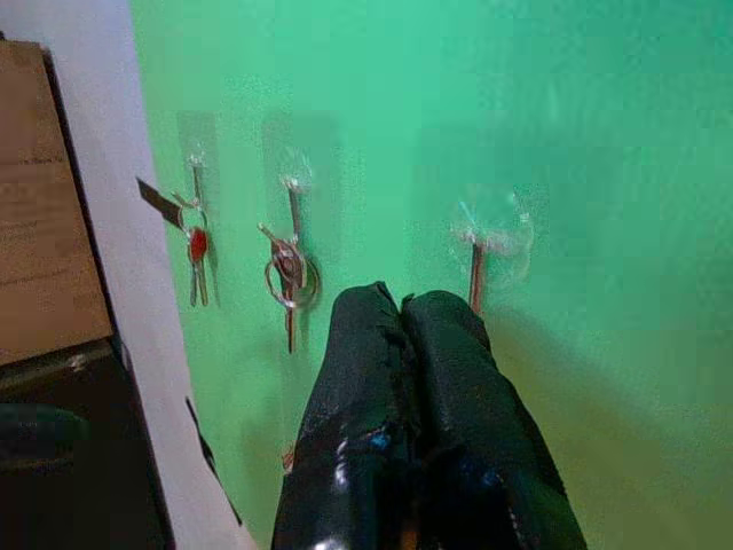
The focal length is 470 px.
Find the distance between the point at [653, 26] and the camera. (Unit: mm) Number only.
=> 76
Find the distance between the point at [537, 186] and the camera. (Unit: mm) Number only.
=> 98
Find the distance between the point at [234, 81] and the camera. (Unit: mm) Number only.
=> 194
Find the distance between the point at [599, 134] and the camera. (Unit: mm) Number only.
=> 87
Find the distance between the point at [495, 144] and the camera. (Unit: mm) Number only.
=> 104
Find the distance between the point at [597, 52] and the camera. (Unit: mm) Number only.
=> 84
